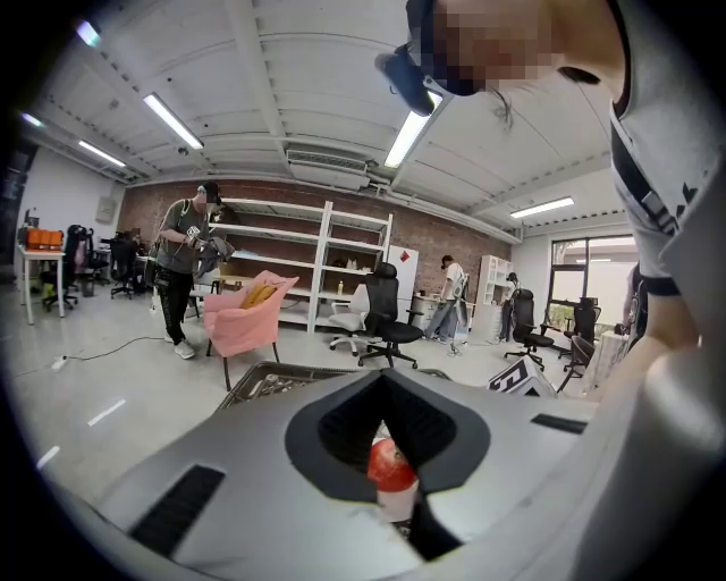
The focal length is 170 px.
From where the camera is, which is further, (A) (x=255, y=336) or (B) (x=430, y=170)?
(B) (x=430, y=170)

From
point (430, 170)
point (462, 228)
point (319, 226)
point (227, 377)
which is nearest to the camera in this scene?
point (227, 377)

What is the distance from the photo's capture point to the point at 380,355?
66.64 inches

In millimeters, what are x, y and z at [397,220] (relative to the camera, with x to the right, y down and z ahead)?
(414, -1175, 2930)

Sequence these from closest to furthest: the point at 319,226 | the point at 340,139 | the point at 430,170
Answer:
the point at 340,139
the point at 430,170
the point at 319,226

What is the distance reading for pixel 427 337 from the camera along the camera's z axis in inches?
101.93

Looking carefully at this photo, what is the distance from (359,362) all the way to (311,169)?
263.4 centimetres

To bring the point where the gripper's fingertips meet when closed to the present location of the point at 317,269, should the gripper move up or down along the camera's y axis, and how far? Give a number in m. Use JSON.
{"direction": "up", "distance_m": 0.271}

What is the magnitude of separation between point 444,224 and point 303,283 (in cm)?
283.2

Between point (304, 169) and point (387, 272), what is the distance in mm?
1993

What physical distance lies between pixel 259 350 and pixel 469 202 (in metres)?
4.020

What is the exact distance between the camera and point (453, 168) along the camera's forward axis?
2.055 m

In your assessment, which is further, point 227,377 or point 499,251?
point 499,251

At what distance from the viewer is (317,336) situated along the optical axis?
210.1 cm

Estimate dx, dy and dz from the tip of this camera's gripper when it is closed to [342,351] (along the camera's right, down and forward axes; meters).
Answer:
(-0.376, 0.688, 1.719)

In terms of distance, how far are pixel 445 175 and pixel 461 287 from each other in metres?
1.779

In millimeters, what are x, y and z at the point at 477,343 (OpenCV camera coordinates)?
(1715, 966, 2518)

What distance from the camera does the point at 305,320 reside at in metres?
2.222

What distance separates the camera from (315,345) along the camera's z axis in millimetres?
1845

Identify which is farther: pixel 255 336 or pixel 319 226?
pixel 319 226

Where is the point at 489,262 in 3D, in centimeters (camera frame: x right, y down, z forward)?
(223.8, -45.2, 293.3)

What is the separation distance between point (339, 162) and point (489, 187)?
2.370 metres

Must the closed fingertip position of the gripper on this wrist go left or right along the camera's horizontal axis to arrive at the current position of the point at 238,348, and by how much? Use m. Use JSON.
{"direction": "left", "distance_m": 0.950}

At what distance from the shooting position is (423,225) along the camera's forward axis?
3031 millimetres

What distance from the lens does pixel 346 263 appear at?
253.5 centimetres

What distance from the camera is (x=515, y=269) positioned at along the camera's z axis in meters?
3.185

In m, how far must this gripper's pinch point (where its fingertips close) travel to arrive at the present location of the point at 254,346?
1.345
